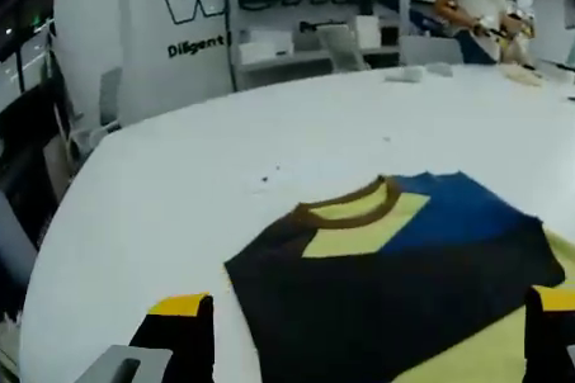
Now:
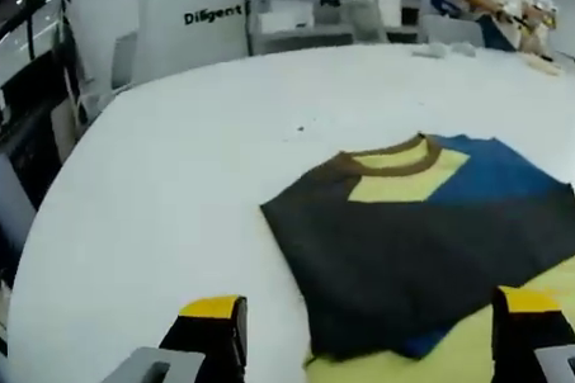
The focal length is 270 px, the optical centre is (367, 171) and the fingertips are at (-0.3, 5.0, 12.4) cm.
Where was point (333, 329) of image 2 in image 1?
[282, 379]
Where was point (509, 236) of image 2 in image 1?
[468, 281]
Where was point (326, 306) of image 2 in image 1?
[278, 358]
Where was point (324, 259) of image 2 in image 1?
[278, 316]
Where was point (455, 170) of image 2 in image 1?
[412, 215]
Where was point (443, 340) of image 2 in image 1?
out of view
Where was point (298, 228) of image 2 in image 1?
[256, 287]
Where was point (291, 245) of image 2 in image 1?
[248, 303]
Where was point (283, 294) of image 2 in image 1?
[240, 347]
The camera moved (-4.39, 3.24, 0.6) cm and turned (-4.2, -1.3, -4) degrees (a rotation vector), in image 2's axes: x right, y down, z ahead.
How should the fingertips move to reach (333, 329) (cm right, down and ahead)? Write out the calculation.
Same point in image 1: (282, 379)
Lens distortion: too large to triangulate
Depth ≈ 14.5 cm
Right of the camera ≈ -2.1 cm
Down from the camera ≈ 9.7 cm
From the fingertips = (right, down, depth) − fingertips = (-2.1, 9.7, 14.5) − (-0.3, 5.0, 12.4) = (-1.8, 4.7, 2.1) cm
Between the fingers? no
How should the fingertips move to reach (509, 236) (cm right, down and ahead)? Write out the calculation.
Same point in image 1: (468, 281)
Lens distortion: too large to triangulate
Depth ≈ 21.8 cm
Right of the camera ≈ 13.0 cm
Down from the camera ≈ 5.9 cm
From the fingertips = (right, down, depth) − fingertips = (13.0, 5.9, 21.8) − (-0.3, 5.0, 12.4) = (13.3, 0.9, 9.4) cm
Between the fingers? no
